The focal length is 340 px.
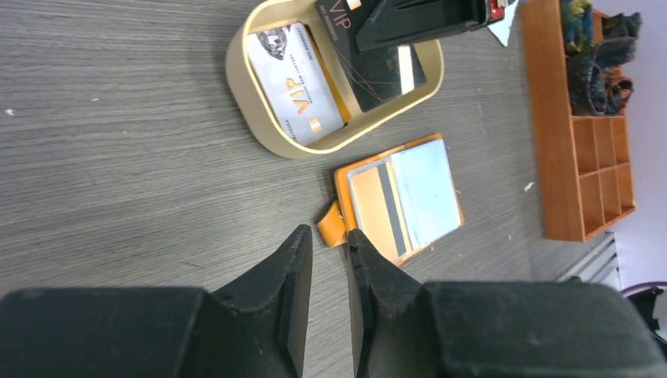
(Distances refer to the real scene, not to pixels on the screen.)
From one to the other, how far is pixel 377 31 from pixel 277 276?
20.6 cm

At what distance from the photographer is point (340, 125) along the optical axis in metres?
0.275

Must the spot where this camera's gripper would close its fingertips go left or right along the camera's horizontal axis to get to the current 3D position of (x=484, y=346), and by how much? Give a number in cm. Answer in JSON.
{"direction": "right", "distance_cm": 1.6}

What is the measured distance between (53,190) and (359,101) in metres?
0.196

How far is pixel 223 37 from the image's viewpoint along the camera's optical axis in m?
0.233

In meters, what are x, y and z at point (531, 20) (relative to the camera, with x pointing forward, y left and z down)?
(0.471, -0.278, -0.239)

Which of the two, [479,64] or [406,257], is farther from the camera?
[479,64]

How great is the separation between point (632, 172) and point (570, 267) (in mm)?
241

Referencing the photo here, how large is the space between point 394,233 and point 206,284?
0.162 metres

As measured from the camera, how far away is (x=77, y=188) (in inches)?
7.18

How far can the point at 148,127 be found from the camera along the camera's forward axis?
0.204 metres

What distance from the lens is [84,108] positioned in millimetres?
186

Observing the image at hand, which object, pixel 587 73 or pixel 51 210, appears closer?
pixel 51 210

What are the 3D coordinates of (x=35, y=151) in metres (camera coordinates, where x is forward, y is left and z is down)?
(0.173, 0.153, -0.020)

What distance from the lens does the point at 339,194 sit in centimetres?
26.7

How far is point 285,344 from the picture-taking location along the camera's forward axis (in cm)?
7.2

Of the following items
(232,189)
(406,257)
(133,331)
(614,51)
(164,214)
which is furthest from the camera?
(614,51)

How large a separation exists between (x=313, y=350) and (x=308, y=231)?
167mm

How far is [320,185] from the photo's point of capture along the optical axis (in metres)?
0.274

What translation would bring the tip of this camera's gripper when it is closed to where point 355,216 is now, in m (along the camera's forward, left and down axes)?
(0.124, -0.021, 0.002)

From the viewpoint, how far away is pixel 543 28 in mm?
461

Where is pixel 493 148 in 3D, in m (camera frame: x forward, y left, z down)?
(0.427, -0.202, -0.054)

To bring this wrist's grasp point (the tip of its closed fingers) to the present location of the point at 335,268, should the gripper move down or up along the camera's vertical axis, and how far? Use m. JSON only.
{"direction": "down", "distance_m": 0.046}

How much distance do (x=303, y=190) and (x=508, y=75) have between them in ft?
1.181

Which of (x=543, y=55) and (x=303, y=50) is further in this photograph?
(x=543, y=55)

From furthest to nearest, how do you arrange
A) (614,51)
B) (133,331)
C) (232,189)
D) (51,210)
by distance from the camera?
(614,51) → (232,189) → (51,210) → (133,331)

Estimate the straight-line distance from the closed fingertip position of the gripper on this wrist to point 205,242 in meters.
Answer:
0.108
